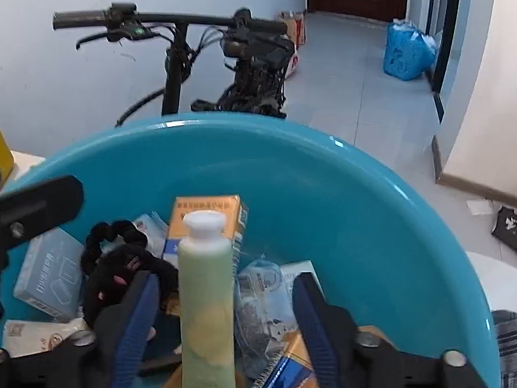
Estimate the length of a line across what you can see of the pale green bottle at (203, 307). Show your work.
Actual span ≈ 2.6 cm
Edge pixels: (181, 308), (233, 306)
Span in the image = sqrt((233 - 181)^2 + (308 - 306)^2) = 52 px
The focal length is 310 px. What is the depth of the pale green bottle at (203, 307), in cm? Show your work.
Depth = focal length * actual span / span in the image = 310 * 2.6 / 52 = 15.5 cm
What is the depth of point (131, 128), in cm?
23.9
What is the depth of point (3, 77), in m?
0.599
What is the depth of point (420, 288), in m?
0.138
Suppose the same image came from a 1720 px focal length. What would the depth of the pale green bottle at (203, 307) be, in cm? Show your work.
Depth = focal length * actual span / span in the image = 1720 * 2.6 / 52 = 86.0 cm
